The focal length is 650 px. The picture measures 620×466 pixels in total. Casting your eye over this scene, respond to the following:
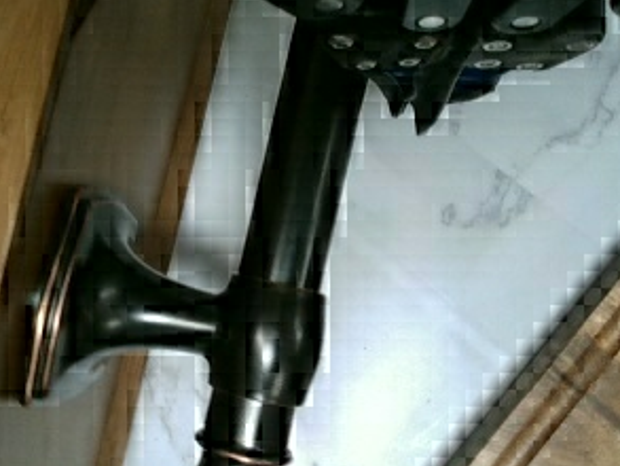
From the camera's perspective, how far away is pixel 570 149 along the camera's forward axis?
245 mm

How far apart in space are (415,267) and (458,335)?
29 millimetres

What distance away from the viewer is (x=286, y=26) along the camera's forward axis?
9.81 inches

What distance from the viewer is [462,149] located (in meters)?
0.24

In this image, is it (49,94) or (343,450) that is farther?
(343,450)

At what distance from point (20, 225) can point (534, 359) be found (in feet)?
0.59

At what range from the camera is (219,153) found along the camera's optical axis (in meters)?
0.25

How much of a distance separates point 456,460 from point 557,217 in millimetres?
95

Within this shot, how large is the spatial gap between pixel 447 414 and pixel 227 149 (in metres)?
0.13

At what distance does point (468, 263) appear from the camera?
24.2 cm

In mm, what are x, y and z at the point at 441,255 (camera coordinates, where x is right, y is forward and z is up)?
(48, 242, -8)

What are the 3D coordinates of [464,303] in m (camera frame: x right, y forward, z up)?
(0.056, 0.241, -0.026)

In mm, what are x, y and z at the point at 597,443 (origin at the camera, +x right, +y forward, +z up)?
(95, 221, -69)

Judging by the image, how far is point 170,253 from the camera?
240mm

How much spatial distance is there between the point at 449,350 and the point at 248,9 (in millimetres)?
148

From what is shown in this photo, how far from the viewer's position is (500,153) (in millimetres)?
245

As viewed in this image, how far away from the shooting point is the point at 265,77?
0.815 ft

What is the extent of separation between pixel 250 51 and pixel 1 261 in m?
0.15

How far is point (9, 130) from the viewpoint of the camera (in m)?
0.12

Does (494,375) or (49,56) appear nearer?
(49,56)

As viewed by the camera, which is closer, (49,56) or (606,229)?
(49,56)
